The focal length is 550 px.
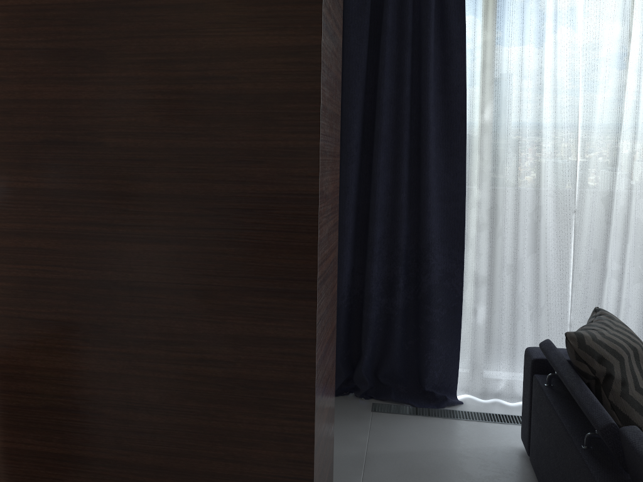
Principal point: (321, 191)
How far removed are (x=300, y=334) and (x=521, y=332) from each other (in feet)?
6.65

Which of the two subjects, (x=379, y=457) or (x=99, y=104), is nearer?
(x=99, y=104)

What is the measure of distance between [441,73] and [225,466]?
7.52 feet

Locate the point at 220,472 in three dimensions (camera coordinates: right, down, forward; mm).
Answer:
(-303, 846, 1670)

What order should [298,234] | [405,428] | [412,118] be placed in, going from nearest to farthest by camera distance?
[298,234] < [405,428] < [412,118]

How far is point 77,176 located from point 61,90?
0.86 ft

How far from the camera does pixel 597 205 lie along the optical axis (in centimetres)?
308

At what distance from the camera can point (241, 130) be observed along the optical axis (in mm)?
1601

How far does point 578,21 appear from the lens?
3.03 m

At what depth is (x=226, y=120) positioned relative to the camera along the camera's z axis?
1606mm

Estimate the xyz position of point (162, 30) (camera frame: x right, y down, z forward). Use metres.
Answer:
(-0.46, -0.47, 1.62)

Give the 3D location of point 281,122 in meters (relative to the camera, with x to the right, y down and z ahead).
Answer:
(-0.11, -0.20, 1.58)

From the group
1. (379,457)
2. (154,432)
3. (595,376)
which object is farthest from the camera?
(379,457)

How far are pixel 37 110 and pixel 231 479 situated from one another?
127cm

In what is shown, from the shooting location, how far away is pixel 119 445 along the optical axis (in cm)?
172

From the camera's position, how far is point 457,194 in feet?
10.2

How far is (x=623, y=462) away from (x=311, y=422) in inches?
38.0

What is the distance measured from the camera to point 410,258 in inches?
127

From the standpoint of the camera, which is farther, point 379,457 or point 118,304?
point 379,457

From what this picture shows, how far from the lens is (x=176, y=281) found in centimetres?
166

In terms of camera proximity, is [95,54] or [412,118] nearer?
[95,54]

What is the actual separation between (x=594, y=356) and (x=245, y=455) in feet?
4.34

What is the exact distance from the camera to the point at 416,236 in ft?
10.5
